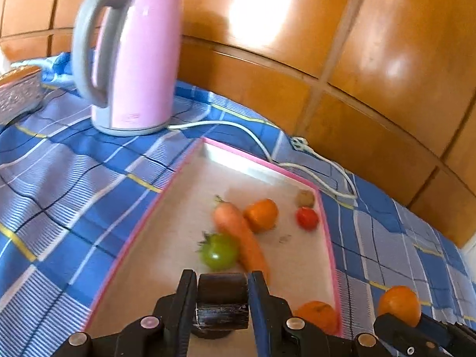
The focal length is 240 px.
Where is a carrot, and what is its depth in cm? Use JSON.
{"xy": [243, 238], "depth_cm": 22.3}
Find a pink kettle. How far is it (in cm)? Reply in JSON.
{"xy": [133, 58], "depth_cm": 26.0}
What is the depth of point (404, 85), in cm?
34.8
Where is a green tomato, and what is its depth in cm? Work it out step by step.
Pixel: (218, 251)
Opposite edges: (198, 251), (239, 251)
Apparent size = 239 - 198 = 41 px
Actual size ≈ 3.5 cm
Depth = focal length × actual size / apparent size = 240 × 3.5 / 41 = 20.5 cm
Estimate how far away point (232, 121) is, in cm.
48.2
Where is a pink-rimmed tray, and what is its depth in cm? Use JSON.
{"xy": [176, 238], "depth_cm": 22.6}
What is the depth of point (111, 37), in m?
0.228
